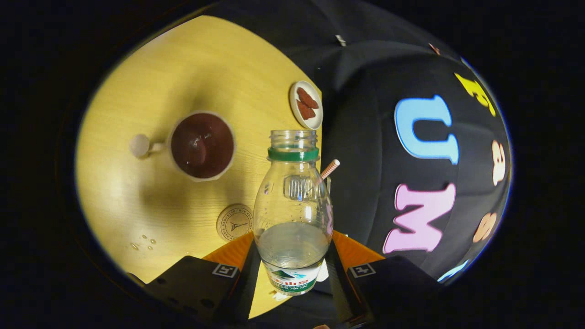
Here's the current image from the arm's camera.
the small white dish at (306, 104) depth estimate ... 46.4 cm
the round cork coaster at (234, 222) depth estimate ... 28.0 cm
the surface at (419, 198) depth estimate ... 39.3 cm
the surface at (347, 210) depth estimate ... 53.7 cm
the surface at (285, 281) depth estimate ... 9.8 cm
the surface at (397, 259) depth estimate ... 6.2 cm
